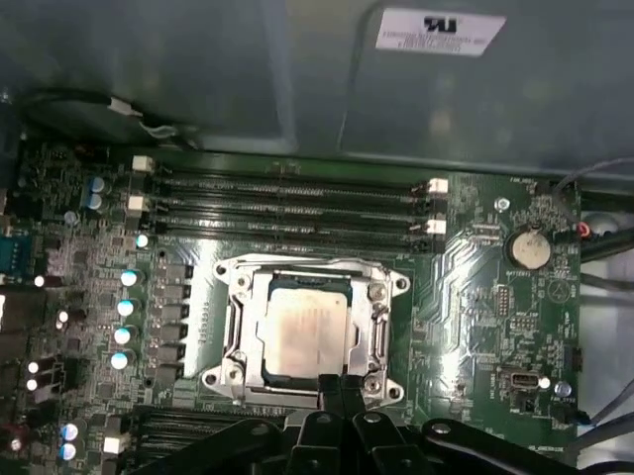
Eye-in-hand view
> Depth of the silvery-grey square cpu from the viewer? Measure in centimeters. No need to be exact. Number only. Answer "skip" if you can't see it.
20
> Please compute the straight-line distance between the spot at 533,390 and the spot at 221,59. Measure in centimeters. No need to be exact. Number only.
21
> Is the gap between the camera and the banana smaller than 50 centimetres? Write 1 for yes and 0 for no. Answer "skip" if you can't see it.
skip
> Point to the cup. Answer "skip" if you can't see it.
skip
> Check whether the distance from the camera to the spot at 27,366 exceeds 8 centimetres. Write 1 for yes and 0 for no.
1
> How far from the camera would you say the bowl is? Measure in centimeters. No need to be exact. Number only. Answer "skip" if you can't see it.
skip
